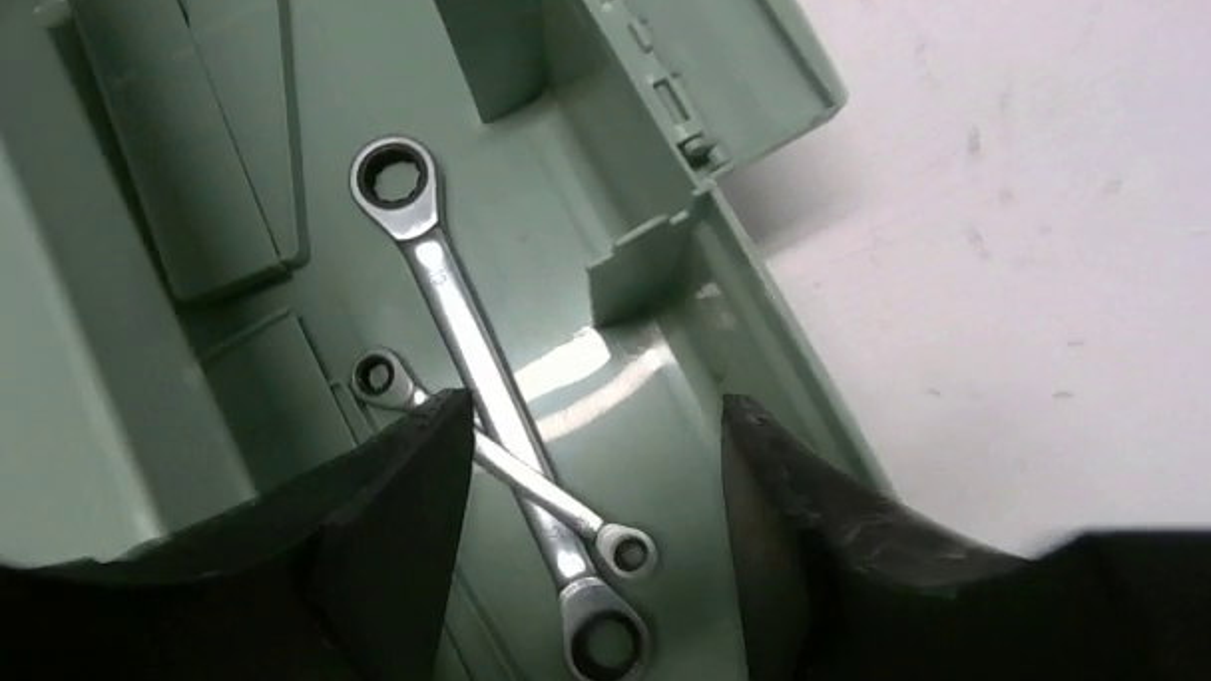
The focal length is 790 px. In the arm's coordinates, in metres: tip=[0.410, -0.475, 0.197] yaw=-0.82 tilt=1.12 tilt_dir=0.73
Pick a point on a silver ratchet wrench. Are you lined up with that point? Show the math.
Silver ratchet wrench: pixel (600, 618)
Where the gripper would land if lowered straight down: (592, 460)
Gap right in the picture ~ 0.003 m
Gap up in the picture ~ -0.058 m
Picture right, in the arm's axes = (cos(yaw), sin(yaw)) = (cos(-0.82), sin(-0.82)) = (0.682, -0.731)
Picture up, in the arm's axes = (-sin(yaw), cos(yaw)) = (0.731, 0.682)
Move = gap right * picture right + gap up * picture up = 0.003 * (0.682, -0.731) + (-0.058) * (0.731, 0.682) = (-0.040, -0.042) m
New position = tip + move = (0.410, -0.475) + (-0.040, -0.042) = (0.370, -0.517) m
Length of the move = sqrt((-0.040)**2 + (-0.042)**2) = 0.058 m
Lined up (within 0.02 m)? 0.058 >= 0.02, so no
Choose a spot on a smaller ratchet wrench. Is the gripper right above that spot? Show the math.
Smaller ratchet wrench: pixel (383, 383)
Where the gripper would land if lowered straight down: (592, 460)
Gap right in the picture ~ -0.082 m
Gap up in the picture ~ 0.029 m
Picture right, in the arm's axes = (cos(yaw), sin(yaw)) = (cos(-0.82), sin(-0.82)) = (0.682, -0.731)
Picture up, in the arm's axes = (-sin(yaw), cos(yaw)) = (0.731, 0.682)
Move = gap right * picture right + gap up * picture up = -0.082 * (0.682, -0.731) + 0.029 * (0.731, 0.682) = (-0.035, 0.080) m
New position = tip + move = (0.410, -0.475) + (-0.035, 0.080) = (0.375, -0.395) m
Length of the move = sqrt((-0.035)**2 + 0.080**2) = 0.087 m
Lined up (within 0.02 m)? 0.087 >= 0.02, so no
